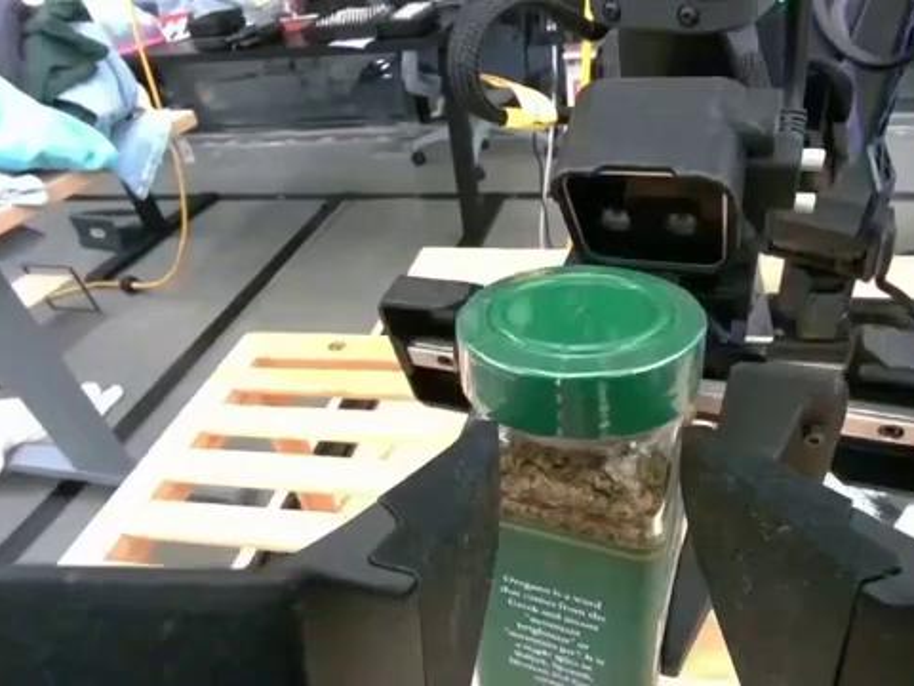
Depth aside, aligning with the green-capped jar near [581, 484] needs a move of 0.0 centimetres right and 0.2 centimetres down.
